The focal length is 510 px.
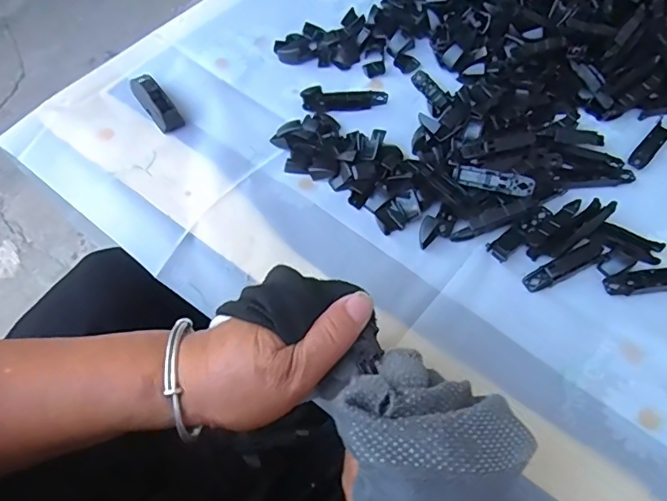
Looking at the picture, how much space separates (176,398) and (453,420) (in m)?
0.133

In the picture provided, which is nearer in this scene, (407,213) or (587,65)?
(407,213)

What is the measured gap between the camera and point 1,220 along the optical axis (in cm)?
95.8

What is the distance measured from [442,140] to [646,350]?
8.64 inches

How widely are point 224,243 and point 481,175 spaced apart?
0.681ft

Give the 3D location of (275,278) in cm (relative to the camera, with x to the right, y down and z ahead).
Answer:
(-3.1, 1.5, 27.9)

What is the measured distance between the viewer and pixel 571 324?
358 mm

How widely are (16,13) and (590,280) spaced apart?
143.4cm

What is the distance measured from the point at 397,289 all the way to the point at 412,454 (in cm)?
16.5

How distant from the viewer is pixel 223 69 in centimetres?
49.7

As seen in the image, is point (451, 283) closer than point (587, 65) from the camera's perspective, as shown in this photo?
Yes

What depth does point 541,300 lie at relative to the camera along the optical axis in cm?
36.8

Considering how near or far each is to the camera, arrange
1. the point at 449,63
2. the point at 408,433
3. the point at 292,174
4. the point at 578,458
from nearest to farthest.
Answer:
the point at 408,433 → the point at 578,458 → the point at 292,174 → the point at 449,63

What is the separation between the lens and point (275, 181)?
41.9 cm

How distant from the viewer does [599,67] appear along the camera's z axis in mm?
458

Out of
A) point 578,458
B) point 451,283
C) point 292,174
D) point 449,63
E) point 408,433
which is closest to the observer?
point 408,433

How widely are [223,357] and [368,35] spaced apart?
1.258 ft

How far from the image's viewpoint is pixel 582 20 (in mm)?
476

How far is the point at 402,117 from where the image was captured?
468 mm

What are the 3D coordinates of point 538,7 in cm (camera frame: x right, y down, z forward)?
(20.0, -23.7, 49.7)

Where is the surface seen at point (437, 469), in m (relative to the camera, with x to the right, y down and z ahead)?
(0.045, 0.094, 0.220)

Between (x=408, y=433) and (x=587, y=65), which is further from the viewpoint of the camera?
(x=587, y=65)

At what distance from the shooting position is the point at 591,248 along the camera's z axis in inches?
14.75
